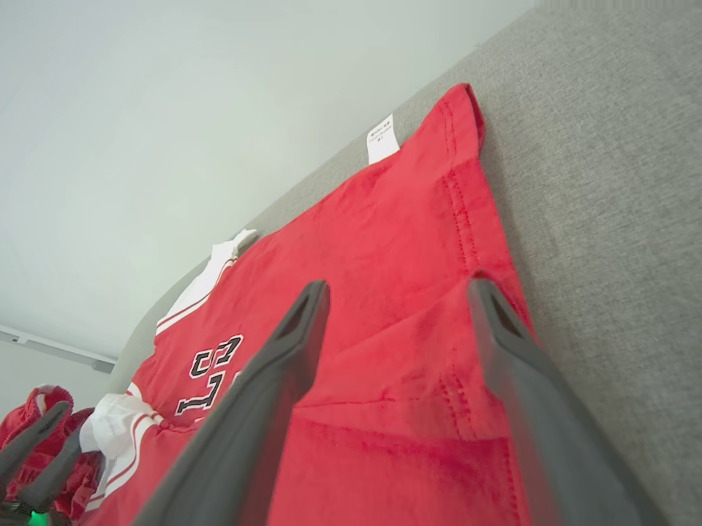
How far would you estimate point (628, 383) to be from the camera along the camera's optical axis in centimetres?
9.9

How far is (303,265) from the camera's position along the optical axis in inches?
10.03

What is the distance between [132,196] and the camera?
2.150 ft

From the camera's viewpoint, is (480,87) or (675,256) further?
(480,87)

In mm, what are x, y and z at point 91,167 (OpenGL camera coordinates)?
(-417, 154, -609)

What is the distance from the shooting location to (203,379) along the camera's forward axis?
0.289 m

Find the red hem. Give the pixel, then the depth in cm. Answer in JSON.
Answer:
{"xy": [371, 242], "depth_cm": 21.2}

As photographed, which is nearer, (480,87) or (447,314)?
(447,314)

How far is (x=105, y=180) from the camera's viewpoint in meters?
0.627

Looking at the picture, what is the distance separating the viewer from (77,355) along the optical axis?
1271mm

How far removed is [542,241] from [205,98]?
483 millimetres

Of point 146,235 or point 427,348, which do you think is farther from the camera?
point 146,235

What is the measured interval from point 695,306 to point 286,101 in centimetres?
47.8

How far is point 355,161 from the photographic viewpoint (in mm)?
310

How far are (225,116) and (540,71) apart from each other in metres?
0.426

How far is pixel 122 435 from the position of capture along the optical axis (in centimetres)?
28.4

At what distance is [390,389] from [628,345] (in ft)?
0.251

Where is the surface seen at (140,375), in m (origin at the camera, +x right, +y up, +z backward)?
(-0.215, -0.116, -0.388)
